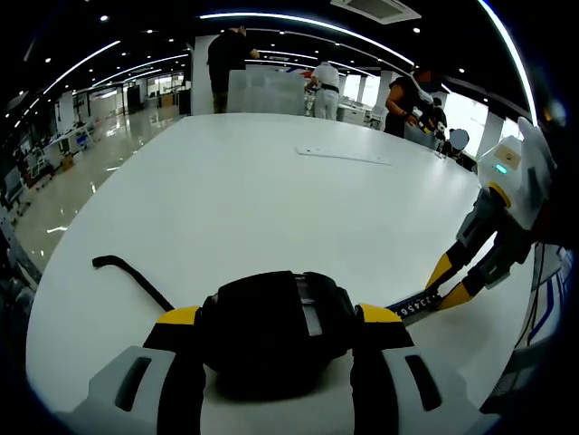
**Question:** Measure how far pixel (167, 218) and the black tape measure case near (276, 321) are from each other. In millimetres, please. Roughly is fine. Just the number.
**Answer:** 222

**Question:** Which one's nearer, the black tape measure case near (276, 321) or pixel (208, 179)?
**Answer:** black tape measure case near (276, 321)

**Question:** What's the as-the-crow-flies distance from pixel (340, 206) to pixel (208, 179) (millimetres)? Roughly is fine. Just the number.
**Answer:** 227

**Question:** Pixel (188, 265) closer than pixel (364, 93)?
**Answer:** Yes

